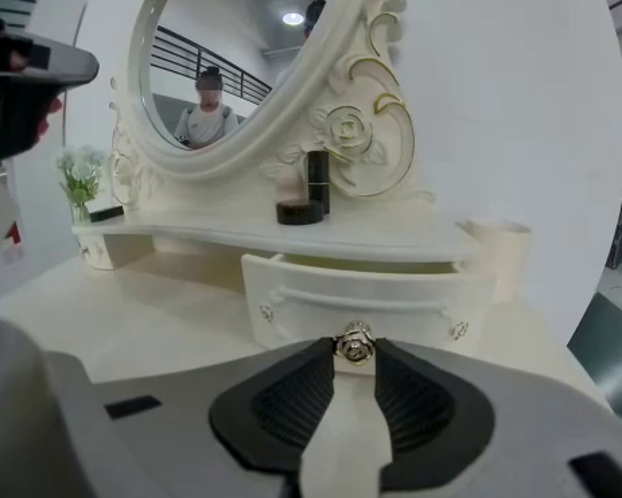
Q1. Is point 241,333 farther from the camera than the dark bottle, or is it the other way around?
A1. dark bottle

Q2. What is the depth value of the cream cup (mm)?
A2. 157

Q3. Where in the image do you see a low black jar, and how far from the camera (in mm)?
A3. 299,213, 205 millimetres

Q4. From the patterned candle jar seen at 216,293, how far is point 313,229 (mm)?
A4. Not in view.

